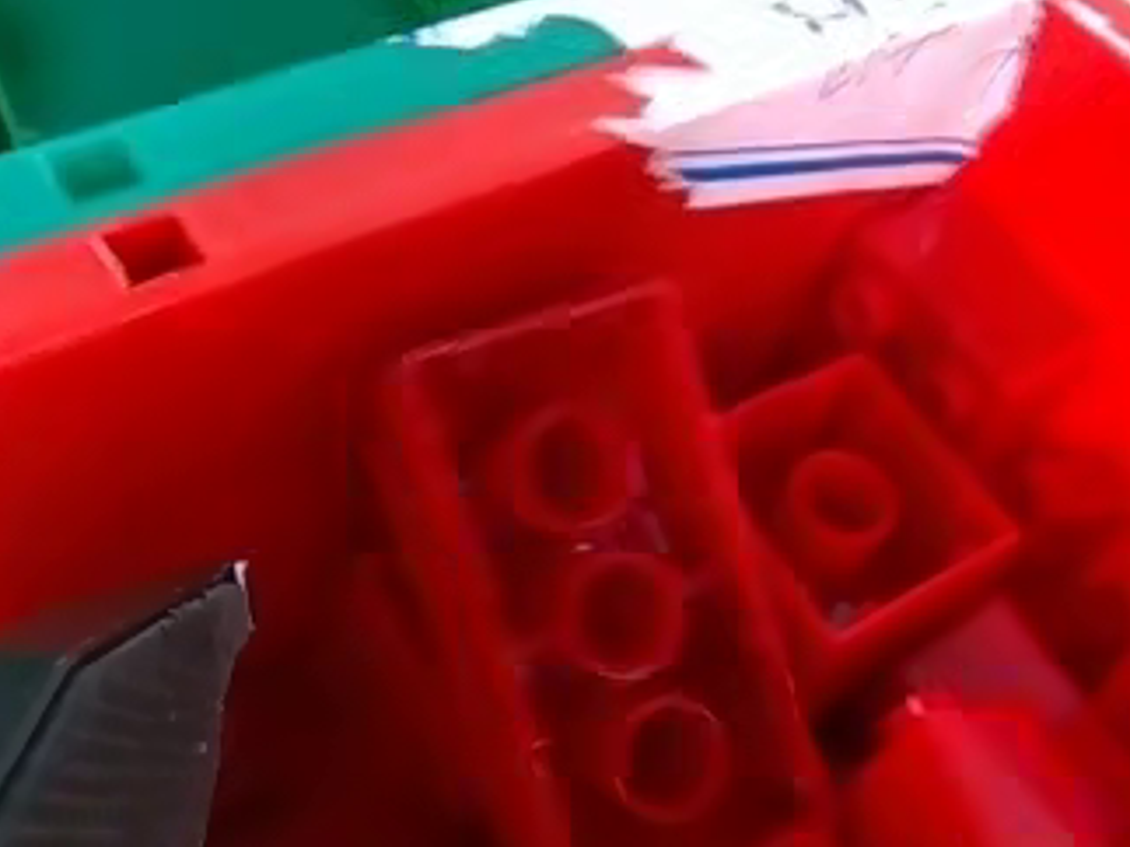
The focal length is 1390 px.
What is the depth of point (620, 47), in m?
0.140
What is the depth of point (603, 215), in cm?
14.0
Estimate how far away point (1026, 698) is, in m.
0.164
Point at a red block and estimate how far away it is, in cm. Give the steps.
Location: (554, 477)
Edge pixels: (444, 667), (748, 574)
Apparent size = sqrt((748 - 444)**2 + (667 - 574)**2) = 318 px
True size ~ 3.3 cm
Distance from the camera = focal length * true size / apparent size = 1390 * 3.3 / 318 = 14.4 cm
